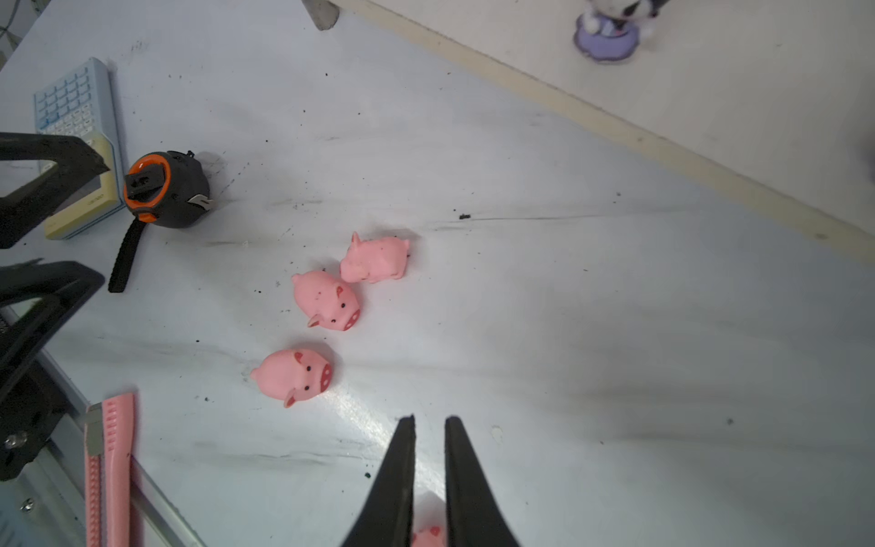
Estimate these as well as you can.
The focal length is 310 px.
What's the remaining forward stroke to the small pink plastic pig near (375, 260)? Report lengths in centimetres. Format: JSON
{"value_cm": 11.5}
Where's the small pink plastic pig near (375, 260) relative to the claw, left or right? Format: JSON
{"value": "left"}
